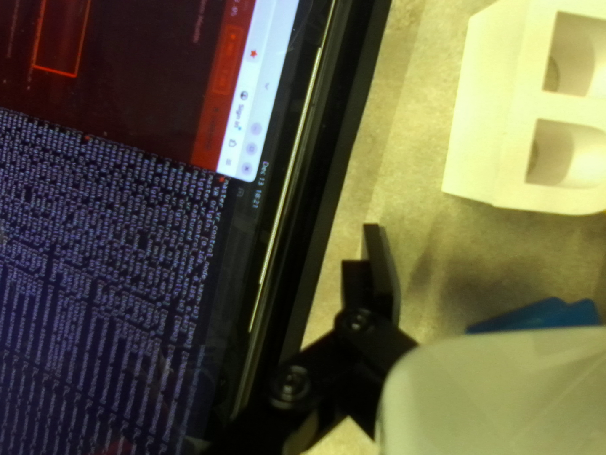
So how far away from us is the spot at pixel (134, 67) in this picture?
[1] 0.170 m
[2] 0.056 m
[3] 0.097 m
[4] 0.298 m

[1]

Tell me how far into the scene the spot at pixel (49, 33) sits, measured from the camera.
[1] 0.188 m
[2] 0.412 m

[1]

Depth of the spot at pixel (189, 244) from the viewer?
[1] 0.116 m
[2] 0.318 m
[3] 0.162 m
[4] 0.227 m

[3]

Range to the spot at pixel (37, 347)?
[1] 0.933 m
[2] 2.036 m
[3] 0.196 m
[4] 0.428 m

[3]

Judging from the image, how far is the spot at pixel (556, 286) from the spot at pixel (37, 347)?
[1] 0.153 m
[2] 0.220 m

[2]

